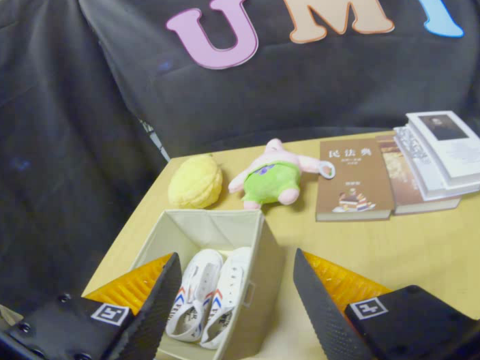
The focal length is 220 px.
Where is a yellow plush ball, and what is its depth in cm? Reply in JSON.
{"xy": [195, 183], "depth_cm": 57.4}
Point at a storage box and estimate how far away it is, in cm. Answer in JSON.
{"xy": [233, 245], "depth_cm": 41.4}
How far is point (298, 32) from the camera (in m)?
0.562
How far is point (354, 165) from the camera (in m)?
0.501
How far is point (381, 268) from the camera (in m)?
0.309
